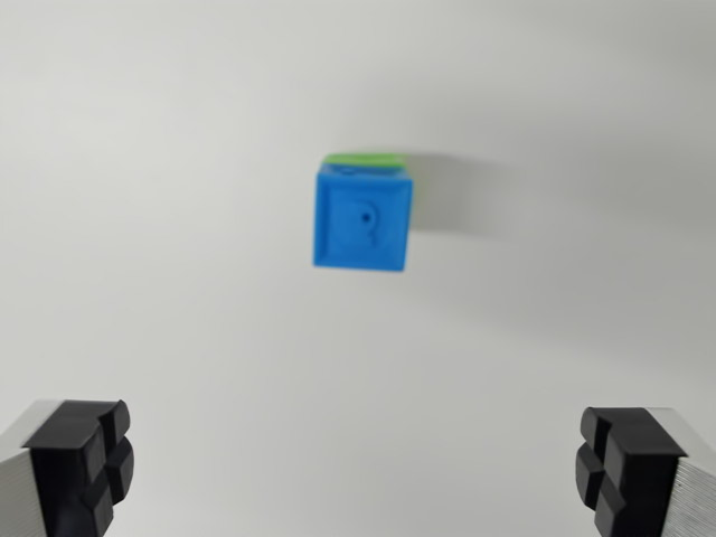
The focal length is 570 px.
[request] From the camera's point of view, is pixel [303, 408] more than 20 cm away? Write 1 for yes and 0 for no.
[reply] 1
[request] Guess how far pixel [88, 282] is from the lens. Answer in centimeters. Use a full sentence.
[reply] Pixel [88, 282] sits 43.7 cm from the camera.
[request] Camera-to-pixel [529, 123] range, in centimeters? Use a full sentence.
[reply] Seen from the camera, pixel [529, 123] lies at a depth of 39.9 cm.
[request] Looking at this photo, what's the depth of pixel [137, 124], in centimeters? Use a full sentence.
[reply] The distance from the camera to pixel [137, 124] is 40.3 cm.
